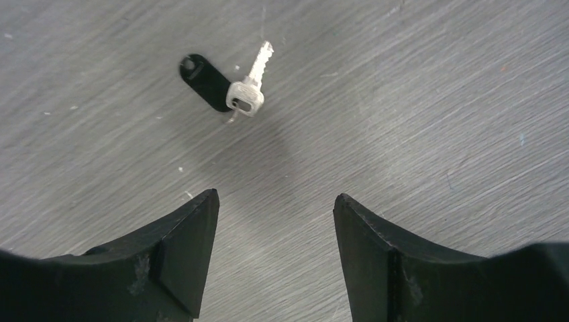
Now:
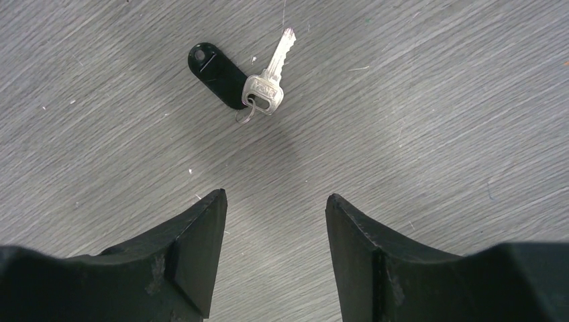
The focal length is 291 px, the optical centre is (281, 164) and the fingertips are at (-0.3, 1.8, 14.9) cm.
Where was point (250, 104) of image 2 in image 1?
[234, 107]
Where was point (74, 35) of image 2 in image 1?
[77, 48]
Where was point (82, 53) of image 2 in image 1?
[84, 64]
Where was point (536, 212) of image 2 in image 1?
[491, 200]
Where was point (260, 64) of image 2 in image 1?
[243, 72]
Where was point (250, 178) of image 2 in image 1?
[235, 174]
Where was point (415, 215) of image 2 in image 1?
[386, 205]
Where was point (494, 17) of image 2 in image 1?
[439, 31]
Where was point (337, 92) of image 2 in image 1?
[311, 95]
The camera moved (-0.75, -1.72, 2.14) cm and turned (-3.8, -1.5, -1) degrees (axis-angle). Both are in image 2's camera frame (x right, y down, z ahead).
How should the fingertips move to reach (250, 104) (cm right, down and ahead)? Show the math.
Same point in image 1: (234, 107)
Lens distortion: small
Without the rotation = (234, 107) rotated by (3.8, 1.5, 1) degrees = (242, 86)
Parallax in y = 86 − 104 = -18 px
Pixels from centre = 86 − 164 = -78 px
Depth = (focal length × move down − pixels from centre × move ahead) / parallax = (291 × (-1.72) − (-78) × 2.14) / (-18) = (-500.52 − (-166.92)) / (-18) = -333.6 / (-18) = 18.5 cm
Right of the camera = (x − centre x) × depth / focal length = (250 − 281) × 18.5 / 291 = -2.0 cm
Down from the camera = (y − centre y) × depth / focal length = (104 − 164) × 18.5 / 291 = -3.8 cm
Offset = (right, down, depth) − fingertips = (-2.0, -3.8, 18.5) − (-0.3, 1.8, 14.9) = (-1.7, -5.6, 3.6) cm
Between the fingers? no
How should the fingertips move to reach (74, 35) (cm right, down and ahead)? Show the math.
Same point in image 1: (77, 48)
Lens distortion: small, but the shift is too small to rely on once the turn is undone
Estimated depth ≈ 18.2 cm
Right of the camera ≈ -13.1 cm
Down from the camera ≈ -8.2 cm
Offset = (right, down, depth) − fingertips = (-13.1, -8.2, 18.2) − (-0.3, 1.8, 14.9) = (-12.8, -10.0, 3.3) cm
Between the fingers? no
